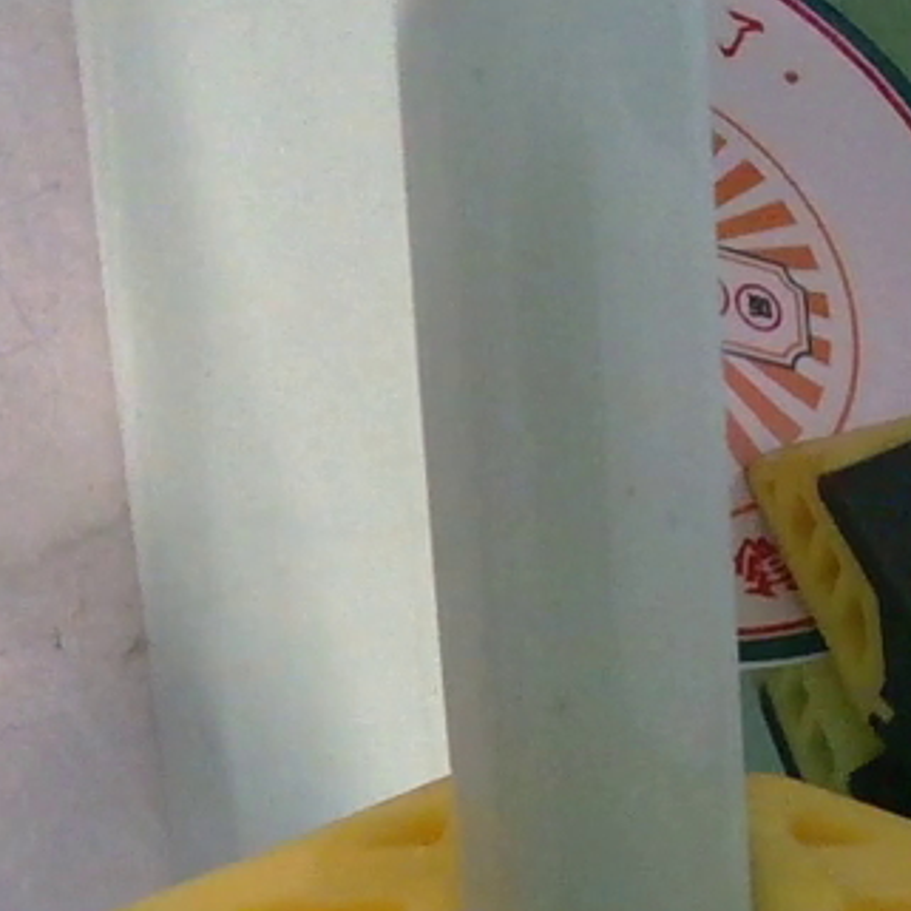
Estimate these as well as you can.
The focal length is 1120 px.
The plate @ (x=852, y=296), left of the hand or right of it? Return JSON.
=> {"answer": "right"}
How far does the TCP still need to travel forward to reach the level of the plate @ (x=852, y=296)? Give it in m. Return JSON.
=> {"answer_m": 0.127}
